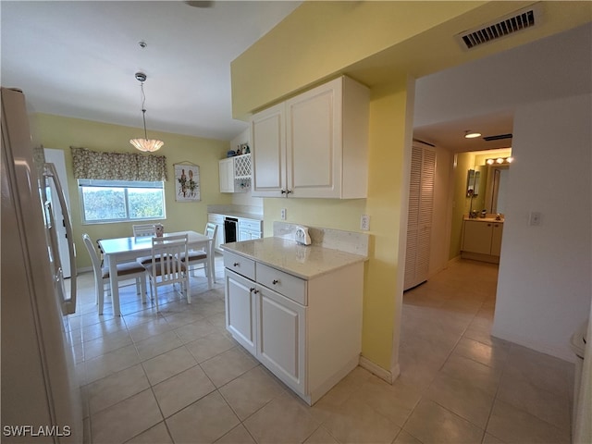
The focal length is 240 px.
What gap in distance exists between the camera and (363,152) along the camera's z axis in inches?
68.7

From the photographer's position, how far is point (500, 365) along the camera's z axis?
77.5 inches

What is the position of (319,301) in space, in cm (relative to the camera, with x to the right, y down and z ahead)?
(15, 50, 154)

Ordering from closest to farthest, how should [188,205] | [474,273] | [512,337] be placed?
[512,337] < [474,273] < [188,205]

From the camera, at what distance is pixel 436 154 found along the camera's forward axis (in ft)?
11.4

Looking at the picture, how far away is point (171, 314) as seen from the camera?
9.20 ft

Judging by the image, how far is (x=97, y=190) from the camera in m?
4.30

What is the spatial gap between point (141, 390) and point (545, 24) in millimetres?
3083

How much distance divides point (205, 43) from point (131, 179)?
3120 mm

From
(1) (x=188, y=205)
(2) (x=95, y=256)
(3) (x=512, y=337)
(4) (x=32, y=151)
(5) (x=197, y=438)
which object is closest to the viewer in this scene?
(4) (x=32, y=151)

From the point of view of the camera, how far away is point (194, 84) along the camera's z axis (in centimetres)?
324

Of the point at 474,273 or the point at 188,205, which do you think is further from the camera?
the point at 188,205

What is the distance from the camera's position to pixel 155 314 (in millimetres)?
2781

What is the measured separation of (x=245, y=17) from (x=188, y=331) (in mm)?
2988

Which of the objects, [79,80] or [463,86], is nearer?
[463,86]

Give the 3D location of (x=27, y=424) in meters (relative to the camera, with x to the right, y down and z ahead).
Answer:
(-1.08, 0.82, 0.98)

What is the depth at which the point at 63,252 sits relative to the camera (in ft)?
11.7

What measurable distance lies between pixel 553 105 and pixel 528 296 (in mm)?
1635

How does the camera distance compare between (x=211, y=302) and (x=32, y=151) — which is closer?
(x=32, y=151)

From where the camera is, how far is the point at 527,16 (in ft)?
3.29

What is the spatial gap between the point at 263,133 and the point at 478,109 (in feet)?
6.75

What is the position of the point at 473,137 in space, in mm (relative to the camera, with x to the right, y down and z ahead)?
(2248, -1074, 3072)

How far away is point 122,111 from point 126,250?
8.39 ft
